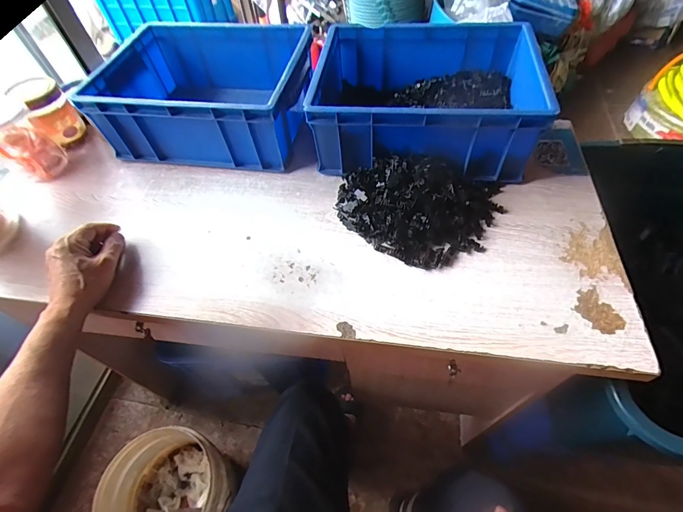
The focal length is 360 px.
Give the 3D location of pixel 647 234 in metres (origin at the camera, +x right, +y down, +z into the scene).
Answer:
(0.597, -0.041, 0.701)

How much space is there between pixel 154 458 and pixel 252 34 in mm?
1082

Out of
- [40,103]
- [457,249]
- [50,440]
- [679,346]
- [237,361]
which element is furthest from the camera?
[237,361]

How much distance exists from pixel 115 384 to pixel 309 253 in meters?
1.140

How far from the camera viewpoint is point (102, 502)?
0.859 meters

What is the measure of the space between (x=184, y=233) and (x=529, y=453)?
1.021 m

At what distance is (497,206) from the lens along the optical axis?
0.535 metres

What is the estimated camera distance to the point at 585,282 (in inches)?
17.97

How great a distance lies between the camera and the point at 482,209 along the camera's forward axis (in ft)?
1.740

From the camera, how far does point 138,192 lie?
631 mm

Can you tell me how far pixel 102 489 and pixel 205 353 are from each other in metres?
0.380

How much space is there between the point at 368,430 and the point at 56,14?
4.225 feet

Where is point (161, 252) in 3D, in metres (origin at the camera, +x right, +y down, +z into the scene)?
(-0.280, -0.006, 0.558)

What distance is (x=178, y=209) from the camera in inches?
23.52

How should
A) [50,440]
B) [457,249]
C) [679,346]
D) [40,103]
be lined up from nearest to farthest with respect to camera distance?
1. [50,440]
2. [457,249]
3. [679,346]
4. [40,103]

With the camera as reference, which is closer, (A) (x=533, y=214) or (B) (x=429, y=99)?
(A) (x=533, y=214)

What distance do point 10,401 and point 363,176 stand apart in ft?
1.620

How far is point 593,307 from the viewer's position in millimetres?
436

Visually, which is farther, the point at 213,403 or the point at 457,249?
the point at 213,403

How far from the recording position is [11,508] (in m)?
0.323

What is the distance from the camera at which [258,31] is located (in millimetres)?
683

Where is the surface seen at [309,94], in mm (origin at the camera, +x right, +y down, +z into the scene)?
(-46, -234, 523)

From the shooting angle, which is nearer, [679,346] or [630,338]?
[630,338]
